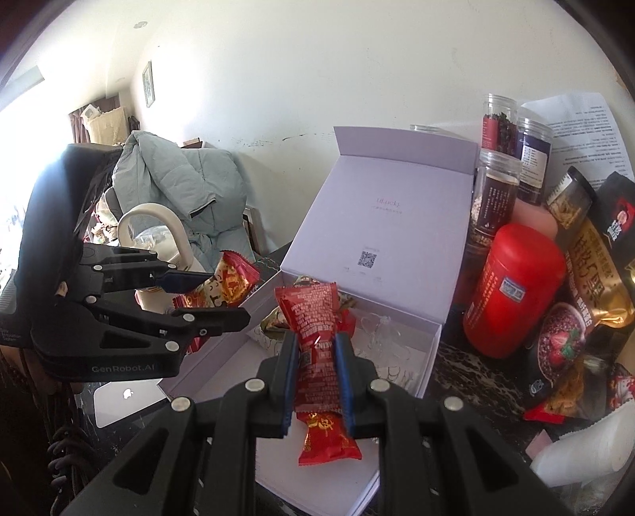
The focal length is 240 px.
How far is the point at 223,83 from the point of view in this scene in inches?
25.88

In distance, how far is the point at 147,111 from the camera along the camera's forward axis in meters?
1.40

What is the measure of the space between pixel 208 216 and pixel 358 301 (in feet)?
2.30

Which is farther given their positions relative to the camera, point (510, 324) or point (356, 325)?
point (356, 325)

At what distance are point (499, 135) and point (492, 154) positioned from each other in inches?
3.73

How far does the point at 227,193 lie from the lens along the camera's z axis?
2.615 ft

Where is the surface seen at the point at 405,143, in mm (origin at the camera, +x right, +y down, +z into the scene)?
(135, -195, 308)

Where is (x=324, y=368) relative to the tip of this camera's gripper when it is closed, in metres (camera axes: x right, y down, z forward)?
(0.003, 0.009, -0.017)

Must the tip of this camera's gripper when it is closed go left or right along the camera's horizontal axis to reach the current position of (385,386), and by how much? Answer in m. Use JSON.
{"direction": "right", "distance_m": 0.023}

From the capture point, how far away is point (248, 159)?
796 millimetres

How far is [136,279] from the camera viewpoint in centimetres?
14.6

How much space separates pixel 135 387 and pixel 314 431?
251 mm

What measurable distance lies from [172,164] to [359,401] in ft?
2.93

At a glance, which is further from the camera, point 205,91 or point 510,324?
point 205,91

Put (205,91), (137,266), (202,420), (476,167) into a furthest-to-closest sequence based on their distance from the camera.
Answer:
(205,91), (476,167), (137,266), (202,420)

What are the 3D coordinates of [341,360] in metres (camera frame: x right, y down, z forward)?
(0.010, 0.035, 0.095)

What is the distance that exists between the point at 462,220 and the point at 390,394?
0.28 metres

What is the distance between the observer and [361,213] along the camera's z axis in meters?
0.32

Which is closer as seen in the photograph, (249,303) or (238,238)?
(249,303)

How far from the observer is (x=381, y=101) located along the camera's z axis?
39.4 cm

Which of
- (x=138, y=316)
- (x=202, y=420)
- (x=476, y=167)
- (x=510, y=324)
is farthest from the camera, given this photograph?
(x=476, y=167)

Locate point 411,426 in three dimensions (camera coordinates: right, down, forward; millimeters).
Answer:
(27, 42, 54)

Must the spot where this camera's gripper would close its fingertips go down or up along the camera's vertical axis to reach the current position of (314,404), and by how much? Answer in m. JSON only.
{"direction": "down", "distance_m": 0.025}

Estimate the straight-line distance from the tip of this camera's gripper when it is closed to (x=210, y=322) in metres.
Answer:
0.07

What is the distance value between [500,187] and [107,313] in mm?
367

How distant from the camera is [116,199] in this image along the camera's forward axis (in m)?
0.59

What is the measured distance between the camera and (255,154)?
75.6 centimetres
